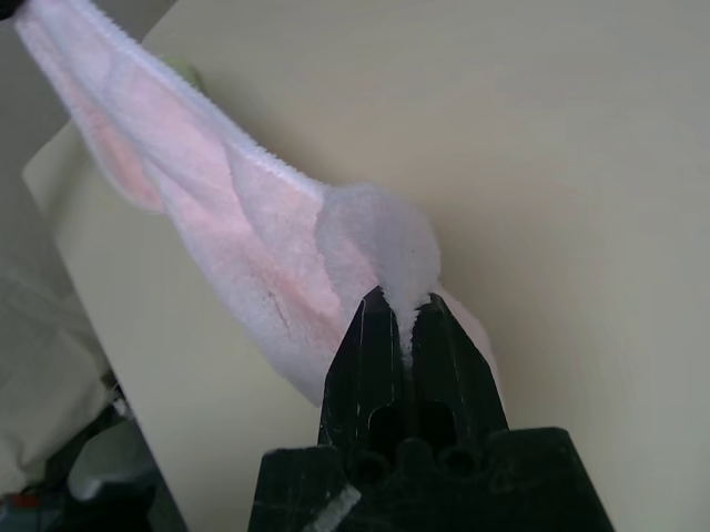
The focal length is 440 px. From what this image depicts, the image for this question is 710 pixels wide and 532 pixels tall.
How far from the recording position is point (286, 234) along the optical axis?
17.0 cm

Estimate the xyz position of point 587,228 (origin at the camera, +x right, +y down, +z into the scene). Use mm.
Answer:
(139, -21, 252)

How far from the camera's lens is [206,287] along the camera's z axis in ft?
1.105

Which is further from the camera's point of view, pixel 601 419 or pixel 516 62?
pixel 516 62

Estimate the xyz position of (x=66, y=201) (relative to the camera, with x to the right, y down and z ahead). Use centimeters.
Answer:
(-31.4, -7.2, 48.1)

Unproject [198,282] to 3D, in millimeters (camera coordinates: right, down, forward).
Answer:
(-118, 13, 343)

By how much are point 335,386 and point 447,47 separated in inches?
14.26

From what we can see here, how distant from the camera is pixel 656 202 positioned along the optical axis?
0.245 m

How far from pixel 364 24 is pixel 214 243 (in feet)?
1.103

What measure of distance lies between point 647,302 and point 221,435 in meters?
0.255

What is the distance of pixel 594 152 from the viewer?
27.4 centimetres

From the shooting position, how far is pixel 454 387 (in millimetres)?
83

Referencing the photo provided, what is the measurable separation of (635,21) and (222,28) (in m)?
0.446

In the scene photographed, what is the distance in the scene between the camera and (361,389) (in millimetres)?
86

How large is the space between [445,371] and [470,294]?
0.180 metres

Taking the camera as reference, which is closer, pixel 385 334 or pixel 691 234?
pixel 385 334

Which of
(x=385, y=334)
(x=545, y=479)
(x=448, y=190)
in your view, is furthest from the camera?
(x=448, y=190)

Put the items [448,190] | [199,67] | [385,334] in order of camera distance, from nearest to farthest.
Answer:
[385,334] → [448,190] → [199,67]

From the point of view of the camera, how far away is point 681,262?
0.226 meters

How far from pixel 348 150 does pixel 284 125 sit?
8.3 centimetres

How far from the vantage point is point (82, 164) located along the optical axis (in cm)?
50.6

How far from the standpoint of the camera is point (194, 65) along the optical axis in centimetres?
51.7

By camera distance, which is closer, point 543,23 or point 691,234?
point 691,234
